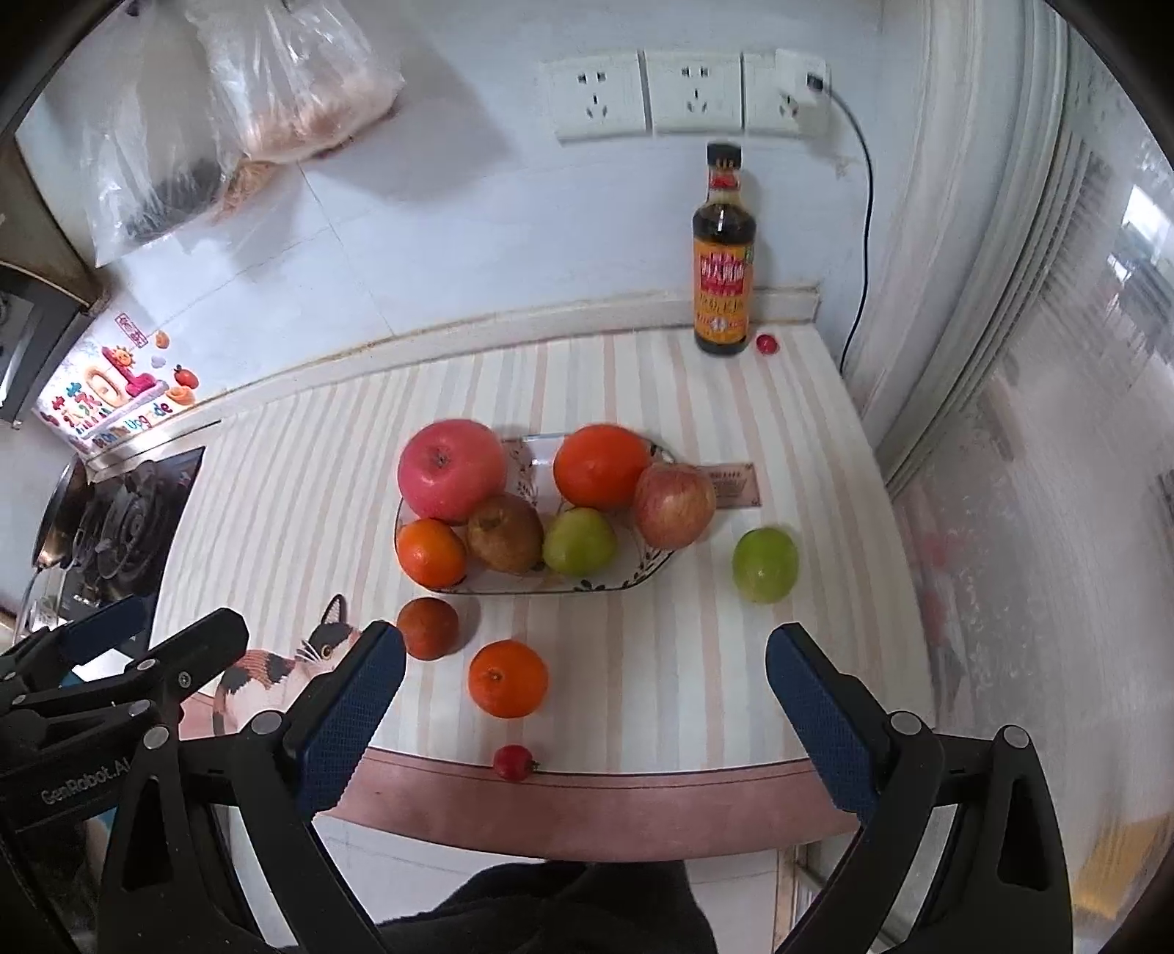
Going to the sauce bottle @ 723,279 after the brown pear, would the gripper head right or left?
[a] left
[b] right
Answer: b
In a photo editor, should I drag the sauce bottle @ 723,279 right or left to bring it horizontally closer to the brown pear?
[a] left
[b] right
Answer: a
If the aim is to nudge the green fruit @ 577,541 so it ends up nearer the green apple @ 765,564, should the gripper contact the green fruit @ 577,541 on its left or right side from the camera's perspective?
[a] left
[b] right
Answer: a
